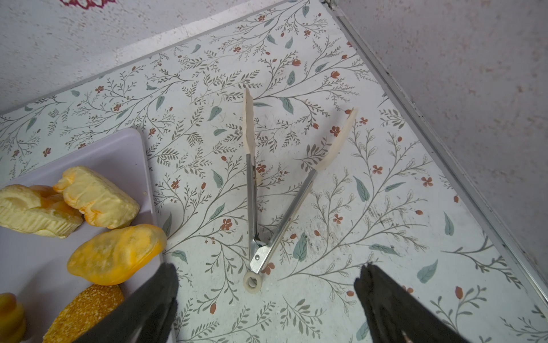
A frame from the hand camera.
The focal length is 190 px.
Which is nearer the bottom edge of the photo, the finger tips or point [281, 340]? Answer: point [281, 340]
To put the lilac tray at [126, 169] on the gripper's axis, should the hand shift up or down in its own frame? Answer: down
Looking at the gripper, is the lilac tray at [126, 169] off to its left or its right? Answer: left
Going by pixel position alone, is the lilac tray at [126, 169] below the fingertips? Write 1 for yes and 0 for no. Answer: 0
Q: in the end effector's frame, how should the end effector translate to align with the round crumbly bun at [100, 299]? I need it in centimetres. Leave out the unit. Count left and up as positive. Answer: (20.2, -14.6)
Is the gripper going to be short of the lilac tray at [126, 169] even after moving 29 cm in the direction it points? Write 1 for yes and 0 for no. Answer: 0
